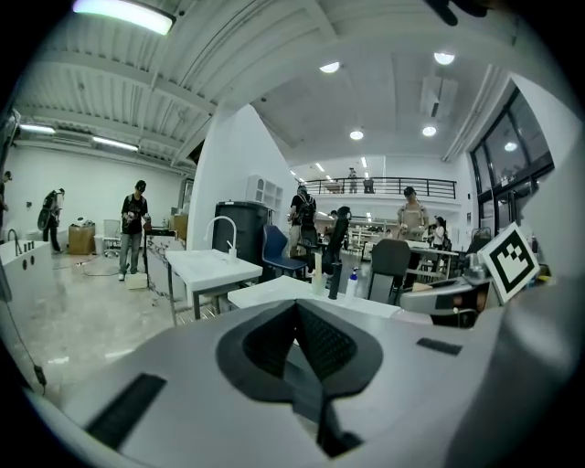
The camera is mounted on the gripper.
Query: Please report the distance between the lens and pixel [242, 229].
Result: 1.37 metres
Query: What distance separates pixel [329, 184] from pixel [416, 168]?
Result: 3.91 metres
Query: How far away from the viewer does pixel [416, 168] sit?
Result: 4.18 metres
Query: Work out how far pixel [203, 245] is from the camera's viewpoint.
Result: 1.37 metres
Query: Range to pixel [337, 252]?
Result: 1.60 metres
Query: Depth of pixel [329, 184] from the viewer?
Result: 6.41 metres
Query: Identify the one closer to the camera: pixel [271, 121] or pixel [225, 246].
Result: pixel [225, 246]
